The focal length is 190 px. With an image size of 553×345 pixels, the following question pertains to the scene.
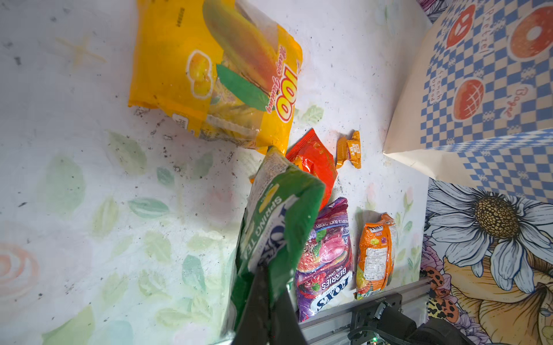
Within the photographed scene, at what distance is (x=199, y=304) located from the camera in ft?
0.750

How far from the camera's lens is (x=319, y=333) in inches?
13.59

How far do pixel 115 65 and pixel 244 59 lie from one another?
0.121 meters

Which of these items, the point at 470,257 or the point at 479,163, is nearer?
the point at 479,163

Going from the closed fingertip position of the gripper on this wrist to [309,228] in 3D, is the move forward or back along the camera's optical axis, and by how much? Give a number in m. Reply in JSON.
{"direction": "back", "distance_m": 0.018}

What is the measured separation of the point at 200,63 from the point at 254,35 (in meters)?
0.058

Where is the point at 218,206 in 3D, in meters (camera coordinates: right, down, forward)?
(-0.063, 0.046, 0.237)

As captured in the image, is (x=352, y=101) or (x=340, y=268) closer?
(x=340, y=268)

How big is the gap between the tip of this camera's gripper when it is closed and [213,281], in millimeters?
177

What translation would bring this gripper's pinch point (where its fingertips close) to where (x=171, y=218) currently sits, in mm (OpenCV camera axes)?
(-105, 2, 116)

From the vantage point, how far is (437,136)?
297 mm

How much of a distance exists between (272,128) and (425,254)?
0.748 metres

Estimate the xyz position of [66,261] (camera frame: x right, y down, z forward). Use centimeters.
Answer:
(-17.5, 7.7, 16.7)

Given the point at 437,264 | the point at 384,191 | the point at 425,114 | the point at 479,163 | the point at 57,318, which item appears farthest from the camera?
the point at 437,264

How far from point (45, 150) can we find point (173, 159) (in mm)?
95

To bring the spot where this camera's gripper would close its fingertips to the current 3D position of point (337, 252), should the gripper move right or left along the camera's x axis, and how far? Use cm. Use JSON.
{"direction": "right", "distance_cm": 10.5}

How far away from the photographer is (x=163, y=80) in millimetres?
154

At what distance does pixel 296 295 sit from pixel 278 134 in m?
0.244

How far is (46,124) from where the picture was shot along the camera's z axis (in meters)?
0.158

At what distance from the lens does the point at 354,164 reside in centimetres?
36.8

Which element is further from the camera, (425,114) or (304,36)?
(425,114)

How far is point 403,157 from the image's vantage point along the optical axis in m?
0.400

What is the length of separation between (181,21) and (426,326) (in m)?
0.571

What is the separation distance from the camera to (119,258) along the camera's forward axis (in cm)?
18.7

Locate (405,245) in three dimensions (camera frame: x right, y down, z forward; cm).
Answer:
(36.4, 19.8, 51.8)

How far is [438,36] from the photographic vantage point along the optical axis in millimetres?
344

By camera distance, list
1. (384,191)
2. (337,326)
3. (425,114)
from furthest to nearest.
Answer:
1. (384,191)
2. (337,326)
3. (425,114)
